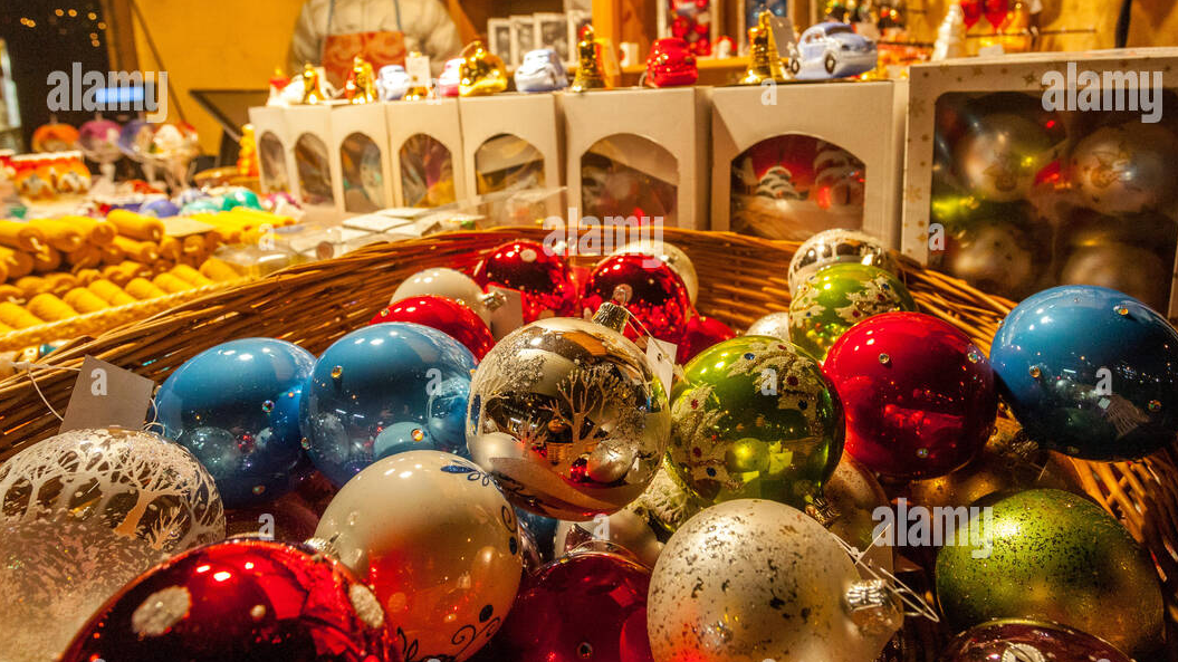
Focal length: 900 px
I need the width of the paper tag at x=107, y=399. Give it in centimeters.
~2.7 centimeters

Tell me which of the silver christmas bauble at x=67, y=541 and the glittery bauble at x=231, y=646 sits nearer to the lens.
The glittery bauble

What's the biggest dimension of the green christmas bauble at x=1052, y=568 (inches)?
~2.8 inches

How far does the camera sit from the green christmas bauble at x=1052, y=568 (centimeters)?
~29.0 centimeters

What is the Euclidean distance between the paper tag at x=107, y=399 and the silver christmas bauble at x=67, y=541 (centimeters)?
~10.8 centimeters

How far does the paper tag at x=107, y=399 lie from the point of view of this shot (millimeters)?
~369 millimeters

